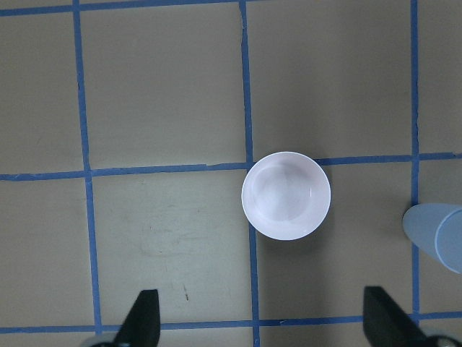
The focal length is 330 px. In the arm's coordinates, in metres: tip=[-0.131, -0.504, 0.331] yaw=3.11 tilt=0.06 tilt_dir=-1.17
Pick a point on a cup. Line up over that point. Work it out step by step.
Cup: at (432, 225)
Where the gripper would land: (247, 202)
Gap right in the picture ≈ 0.221 m
Gap up in the picture ≈ -0.018 m
Picture right, in the arm's axes = (cos(yaw), sin(yaw)) = (cos(3.11), sin(3.11)) = (-1.000, 0.032)
Picture up, in the arm's axes = (-sin(yaw), cos(yaw)) = (-0.032, -1.000)
Move = gap right × picture right + gap up × picture up = 0.221 × (-1.000, 0.032) + (-0.018) × (-0.032, -1.000) = (-0.220, 0.025) m
Target = tip + move = (-0.131, -0.504) + (-0.220, 0.025) = (-0.351, -0.479) m
Length of the move = √((-0.220)² + 0.025²) = 0.221 m
Already lined up (within 0.02 m)? 0.221 ≥ 0.02, so no
